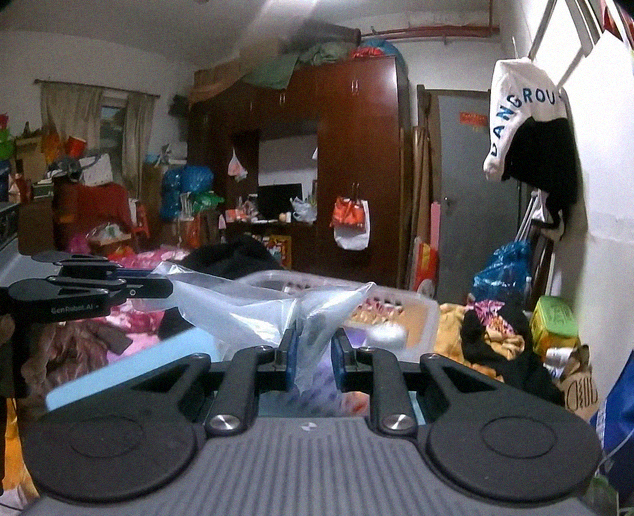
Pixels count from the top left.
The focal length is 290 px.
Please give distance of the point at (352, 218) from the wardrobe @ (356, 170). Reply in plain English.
Straight-line distance, the point at (352, 218) to the wardrobe @ (356, 170): 0.42 metres.
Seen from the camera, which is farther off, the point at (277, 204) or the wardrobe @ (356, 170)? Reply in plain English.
From the camera's viewpoint, the farther of the point at (277, 204) and the wardrobe @ (356, 170) is the point at (277, 204).
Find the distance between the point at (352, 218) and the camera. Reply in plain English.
From the viewpoint of this photo, the point at (352, 218) is 2.46 metres away.
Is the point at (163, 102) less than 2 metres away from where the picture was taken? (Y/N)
N
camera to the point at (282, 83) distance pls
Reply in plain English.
The picture puts the point at (282, 83) at a depth of 2.55 metres.
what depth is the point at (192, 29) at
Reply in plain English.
In camera coordinates, the point at (192, 29) has a depth of 2.51 metres.
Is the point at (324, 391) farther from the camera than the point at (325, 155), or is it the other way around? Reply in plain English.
In terms of distance to the camera, between the point at (324, 391) and the point at (325, 155) the larger belongs to the point at (325, 155).
